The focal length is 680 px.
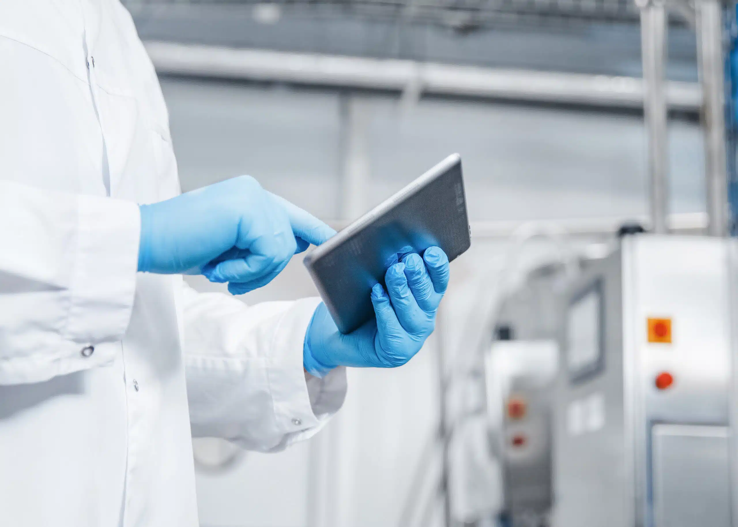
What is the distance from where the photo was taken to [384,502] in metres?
2.68

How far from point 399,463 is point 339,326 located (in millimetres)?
2069

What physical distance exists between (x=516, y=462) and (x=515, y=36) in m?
1.71

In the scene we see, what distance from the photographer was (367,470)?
267 cm

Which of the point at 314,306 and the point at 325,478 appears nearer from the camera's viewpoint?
the point at 314,306

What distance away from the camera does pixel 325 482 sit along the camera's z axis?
256cm

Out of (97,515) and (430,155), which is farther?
(430,155)

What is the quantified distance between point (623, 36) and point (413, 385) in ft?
5.60

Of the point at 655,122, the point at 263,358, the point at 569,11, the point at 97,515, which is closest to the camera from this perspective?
the point at 97,515

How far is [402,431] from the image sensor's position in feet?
8.90

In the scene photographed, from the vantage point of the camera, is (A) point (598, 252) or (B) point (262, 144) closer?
(A) point (598, 252)

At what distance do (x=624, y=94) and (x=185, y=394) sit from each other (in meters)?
2.26

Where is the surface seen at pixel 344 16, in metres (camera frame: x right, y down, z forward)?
(-0.09, -0.97, 2.68)

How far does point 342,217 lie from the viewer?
2650mm

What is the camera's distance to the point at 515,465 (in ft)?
7.33

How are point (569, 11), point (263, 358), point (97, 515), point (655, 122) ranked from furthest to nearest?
point (569, 11) → point (655, 122) → point (263, 358) → point (97, 515)

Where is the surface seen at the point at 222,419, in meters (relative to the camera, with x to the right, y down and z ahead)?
(-0.20, 0.21, 0.93)

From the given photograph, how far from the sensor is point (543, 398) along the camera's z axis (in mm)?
2264

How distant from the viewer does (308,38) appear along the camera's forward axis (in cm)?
274

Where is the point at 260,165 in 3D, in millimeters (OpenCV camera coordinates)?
(-438, -395, 2746)

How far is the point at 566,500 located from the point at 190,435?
4.02 ft

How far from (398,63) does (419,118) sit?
1.19ft

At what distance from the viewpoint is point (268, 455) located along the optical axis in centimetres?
262
